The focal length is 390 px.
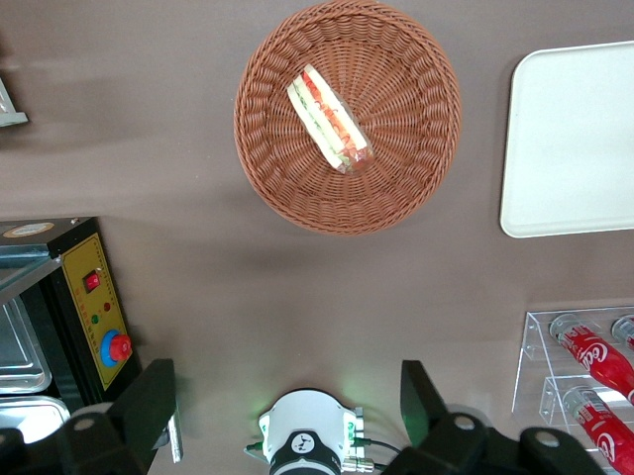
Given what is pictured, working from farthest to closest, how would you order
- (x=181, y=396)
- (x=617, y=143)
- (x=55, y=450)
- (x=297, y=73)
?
(x=181, y=396) → (x=617, y=143) → (x=297, y=73) → (x=55, y=450)

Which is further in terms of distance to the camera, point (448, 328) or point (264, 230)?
point (448, 328)

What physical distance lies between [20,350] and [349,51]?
24.44 inches

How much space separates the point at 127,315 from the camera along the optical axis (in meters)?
0.668

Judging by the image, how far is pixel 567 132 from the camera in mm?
546

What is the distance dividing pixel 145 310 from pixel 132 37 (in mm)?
425

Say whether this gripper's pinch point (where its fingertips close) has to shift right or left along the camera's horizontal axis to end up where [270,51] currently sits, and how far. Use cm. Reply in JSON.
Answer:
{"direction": "left", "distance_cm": 4.7}

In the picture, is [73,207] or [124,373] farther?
[124,373]

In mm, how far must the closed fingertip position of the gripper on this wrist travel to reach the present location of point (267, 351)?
558

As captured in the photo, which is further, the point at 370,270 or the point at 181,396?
the point at 181,396

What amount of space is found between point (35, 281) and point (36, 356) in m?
0.162

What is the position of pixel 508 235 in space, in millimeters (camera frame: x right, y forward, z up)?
(295, 597, 12)

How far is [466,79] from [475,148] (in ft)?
0.319

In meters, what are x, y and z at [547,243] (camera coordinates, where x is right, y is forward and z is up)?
(0.365, 0.613, -0.002)

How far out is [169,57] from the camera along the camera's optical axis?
516 millimetres

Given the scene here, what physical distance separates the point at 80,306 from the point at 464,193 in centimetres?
58.5

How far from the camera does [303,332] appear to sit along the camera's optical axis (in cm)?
67.9

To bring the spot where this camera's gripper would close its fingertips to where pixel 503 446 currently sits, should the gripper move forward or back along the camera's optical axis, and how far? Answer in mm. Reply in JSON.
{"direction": "back", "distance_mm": 62}

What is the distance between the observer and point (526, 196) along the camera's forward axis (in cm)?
58.2

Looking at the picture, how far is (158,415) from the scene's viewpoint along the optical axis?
134 mm

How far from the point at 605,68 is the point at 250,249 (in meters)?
0.565

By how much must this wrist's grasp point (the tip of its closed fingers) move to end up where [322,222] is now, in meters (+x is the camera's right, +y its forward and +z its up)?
(0.016, 0.388, 0.082)

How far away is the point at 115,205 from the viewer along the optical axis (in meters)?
0.594

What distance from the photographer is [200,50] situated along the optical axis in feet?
1.683

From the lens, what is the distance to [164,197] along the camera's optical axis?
1.932 ft

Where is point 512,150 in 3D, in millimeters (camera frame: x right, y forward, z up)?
(281, 556, 134)

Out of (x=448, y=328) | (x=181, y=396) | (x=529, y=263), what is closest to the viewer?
(x=529, y=263)
